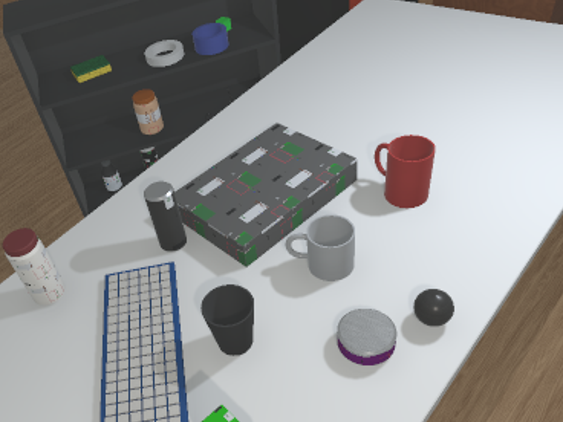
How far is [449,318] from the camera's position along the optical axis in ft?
2.794

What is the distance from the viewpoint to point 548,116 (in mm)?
1246

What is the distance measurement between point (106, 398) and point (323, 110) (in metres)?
0.827

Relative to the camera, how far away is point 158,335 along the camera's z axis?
34.38 inches

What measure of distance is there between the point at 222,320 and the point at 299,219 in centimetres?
26.7

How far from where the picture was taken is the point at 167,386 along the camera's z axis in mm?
803

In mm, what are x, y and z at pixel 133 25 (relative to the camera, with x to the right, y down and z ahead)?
(-446, -555, 1684)

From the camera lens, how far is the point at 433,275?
95.2 centimetres

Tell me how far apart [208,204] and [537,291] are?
4.681 feet

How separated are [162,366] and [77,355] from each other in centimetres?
16.1

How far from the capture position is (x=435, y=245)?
100.3cm

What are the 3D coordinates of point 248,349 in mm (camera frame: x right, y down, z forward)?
(-52, 217, 862)

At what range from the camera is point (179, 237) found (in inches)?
40.15

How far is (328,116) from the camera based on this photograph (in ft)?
4.335
